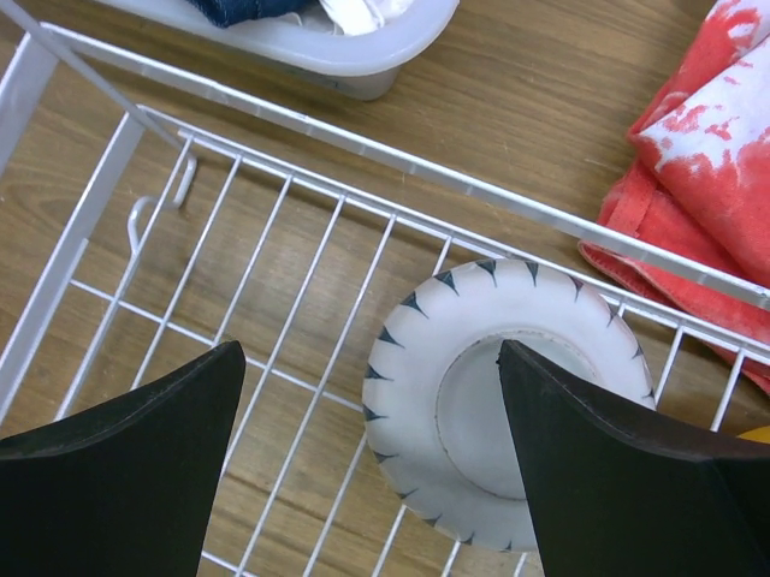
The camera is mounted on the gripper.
gap fingertips the white bowl at pixel column 434, row 411 (meters) = 0.031
